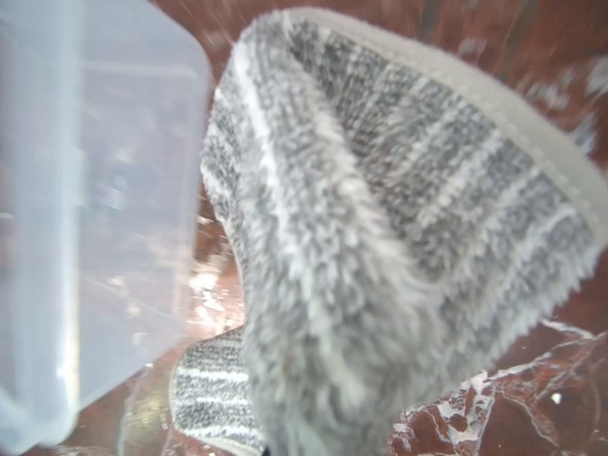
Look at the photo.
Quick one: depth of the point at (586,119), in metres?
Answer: 0.146 metres.
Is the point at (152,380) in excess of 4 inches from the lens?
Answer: Yes.
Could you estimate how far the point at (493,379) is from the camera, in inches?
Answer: 7.0 inches.
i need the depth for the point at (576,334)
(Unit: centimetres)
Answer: 16.6 centimetres.
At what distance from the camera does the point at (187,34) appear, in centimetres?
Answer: 17.1 centimetres.
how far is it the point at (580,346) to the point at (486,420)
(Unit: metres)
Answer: 0.079 metres.
